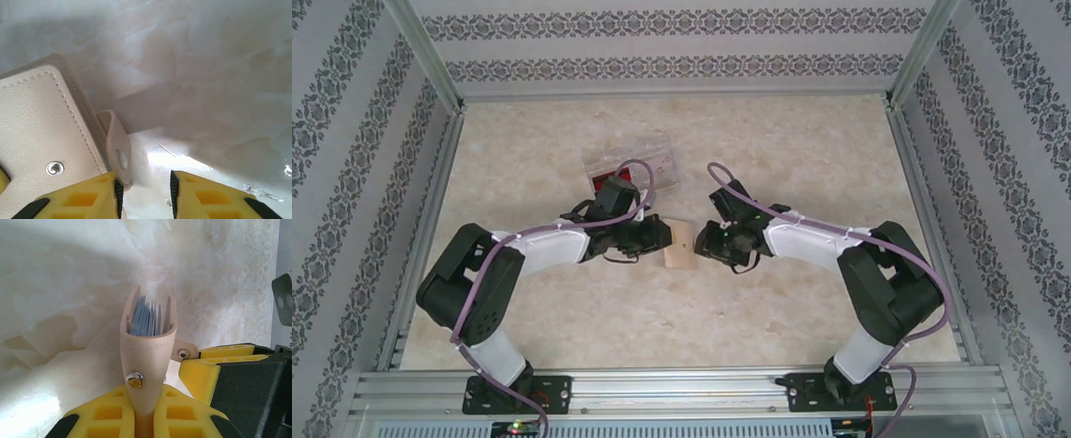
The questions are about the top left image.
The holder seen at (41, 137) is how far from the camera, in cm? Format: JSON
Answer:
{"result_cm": 8.9}
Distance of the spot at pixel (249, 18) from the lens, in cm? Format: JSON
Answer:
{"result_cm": 7.6}
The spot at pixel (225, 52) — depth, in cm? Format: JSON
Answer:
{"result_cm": 8.3}
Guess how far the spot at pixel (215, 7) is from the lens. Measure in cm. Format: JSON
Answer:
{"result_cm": 8.0}
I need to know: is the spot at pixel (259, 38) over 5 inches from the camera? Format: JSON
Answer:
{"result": false}
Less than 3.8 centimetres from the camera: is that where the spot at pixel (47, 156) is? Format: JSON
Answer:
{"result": false}
